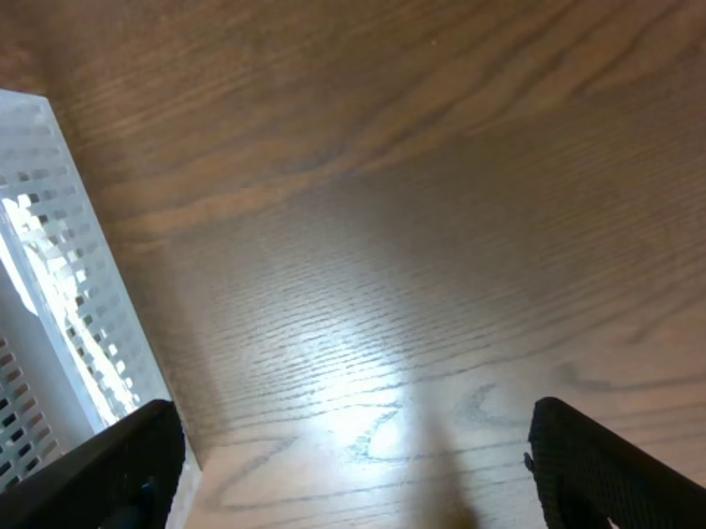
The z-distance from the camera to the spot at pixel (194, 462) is 0.396 meters.
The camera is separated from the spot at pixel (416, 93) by 0.302 meters.
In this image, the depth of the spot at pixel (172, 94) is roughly 0.311 meters.
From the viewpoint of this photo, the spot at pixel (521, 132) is 0.306 meters away.
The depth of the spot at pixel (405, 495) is 0.396 meters.
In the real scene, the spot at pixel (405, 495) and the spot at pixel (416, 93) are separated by 0.315 meters, point to point.
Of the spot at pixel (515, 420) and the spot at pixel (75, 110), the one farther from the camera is the spot at pixel (515, 420).
